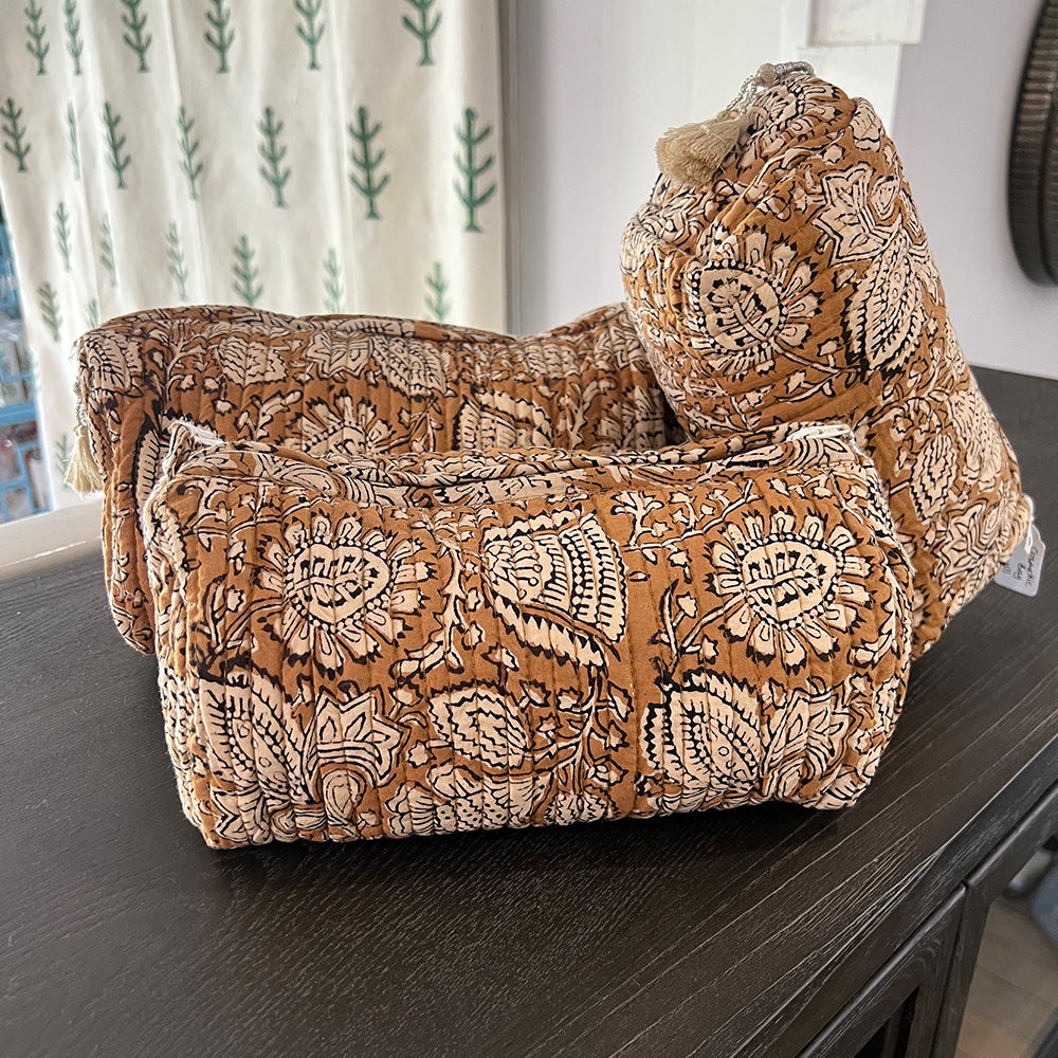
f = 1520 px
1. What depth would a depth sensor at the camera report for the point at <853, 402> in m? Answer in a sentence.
Measured from the camera, the point at <853, 402> is 0.530 metres away.
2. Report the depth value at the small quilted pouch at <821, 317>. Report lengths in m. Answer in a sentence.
Looking through the camera, the small quilted pouch at <821, 317> is about 0.517 metres away.
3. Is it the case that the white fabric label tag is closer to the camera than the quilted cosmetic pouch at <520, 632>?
nope
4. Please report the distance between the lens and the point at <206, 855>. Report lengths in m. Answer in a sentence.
From the lens, the point at <206, 855> is about 0.489 metres away.
